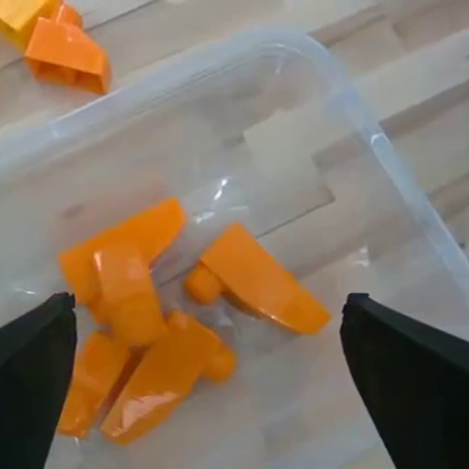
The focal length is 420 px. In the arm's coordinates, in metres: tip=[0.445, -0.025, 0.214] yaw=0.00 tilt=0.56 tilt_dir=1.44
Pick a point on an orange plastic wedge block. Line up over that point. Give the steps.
Orange plastic wedge block: at (67, 59)
Going straight down, the gripper lands at: (168, 321)
Error right in the picture: about -0.079 m
Error up in the picture: about 0.201 m
Picture right, in the arm's axes = (cos(yaw), sin(yaw)) = (cos(0.00), sin(0.00)) = (1.000, 0.000)
Picture up, in the arm's axes = (-sin(yaw), cos(yaw)) = (0.000, 1.000)
Move = error right * picture right + error up * picture up = -0.079 * (1.000, 0.000) + 0.201 * (0.000, 1.000) = (-0.079, 0.201) m
Goal = tip + move = (0.445, -0.025) + (-0.079, 0.201) = (0.366, 0.176) m
Length of the move = sqrt((-0.079)^2 + 0.201^2) = 0.216 m
Lined up to begin with (within 0.02 m)? 0.216 >= 0.02, so no
